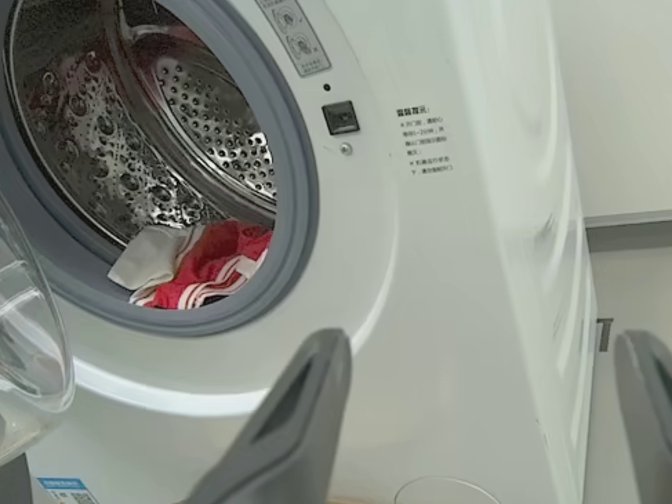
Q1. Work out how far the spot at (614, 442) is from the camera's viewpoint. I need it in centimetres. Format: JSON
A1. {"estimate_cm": 75.0}

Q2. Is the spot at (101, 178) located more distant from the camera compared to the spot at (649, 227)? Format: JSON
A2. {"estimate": false}

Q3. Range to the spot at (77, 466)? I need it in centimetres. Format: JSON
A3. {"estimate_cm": 75.9}

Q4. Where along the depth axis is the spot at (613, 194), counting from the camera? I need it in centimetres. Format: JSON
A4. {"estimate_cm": 106.4}

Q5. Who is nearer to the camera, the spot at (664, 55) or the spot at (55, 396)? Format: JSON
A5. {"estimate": "spot at (55, 396)"}

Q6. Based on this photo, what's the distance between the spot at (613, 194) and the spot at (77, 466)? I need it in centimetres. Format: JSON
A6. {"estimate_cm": 84.2}

